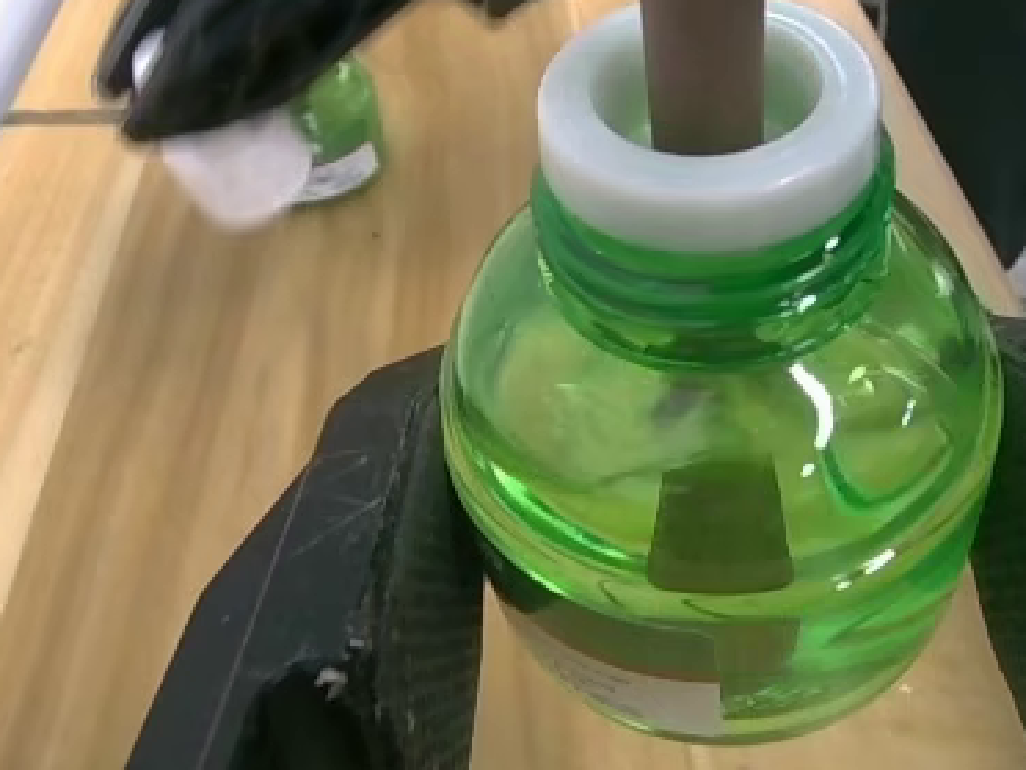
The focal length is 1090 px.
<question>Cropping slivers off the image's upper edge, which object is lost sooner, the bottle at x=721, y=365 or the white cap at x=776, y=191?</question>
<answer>the white cap</answer>
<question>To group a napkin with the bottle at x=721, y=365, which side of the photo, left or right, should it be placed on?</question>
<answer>right</answer>
